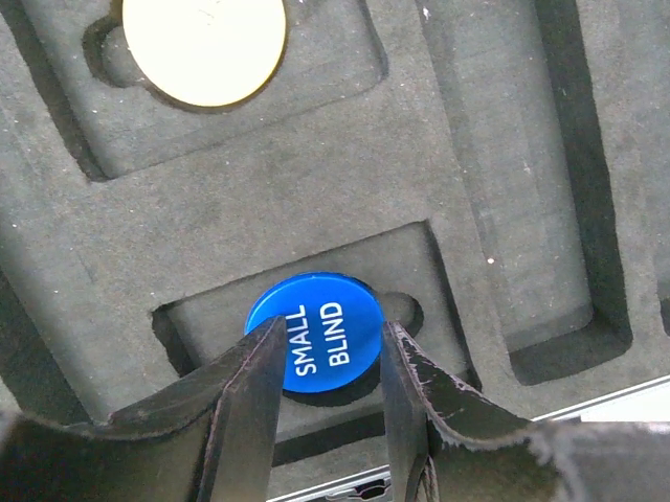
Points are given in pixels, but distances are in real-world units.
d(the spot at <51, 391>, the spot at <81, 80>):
107 millimeters
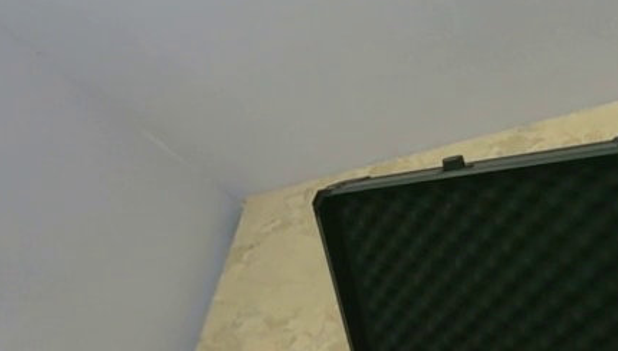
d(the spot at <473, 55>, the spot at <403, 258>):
263 millimeters
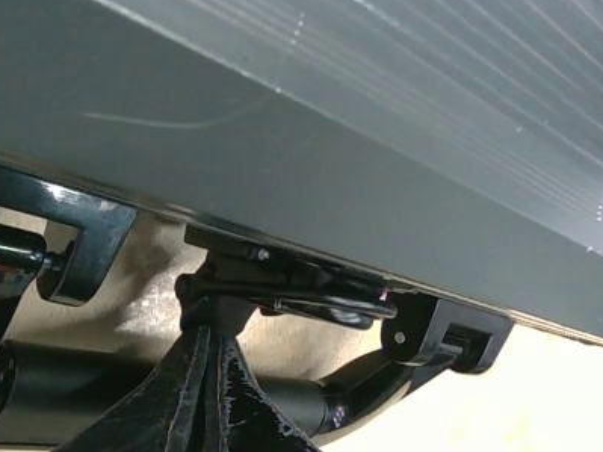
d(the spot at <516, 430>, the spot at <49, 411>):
233 millimeters
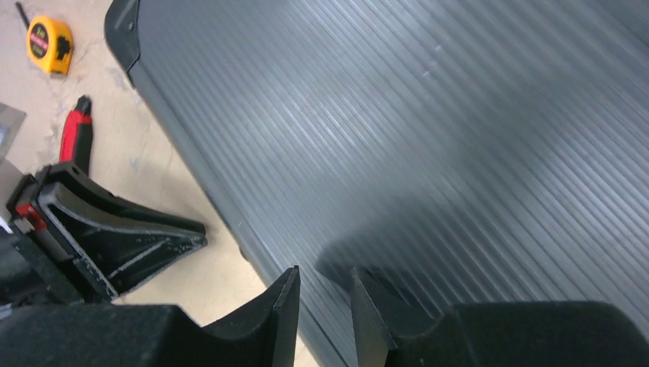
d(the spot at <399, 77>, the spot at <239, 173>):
94 millimeters
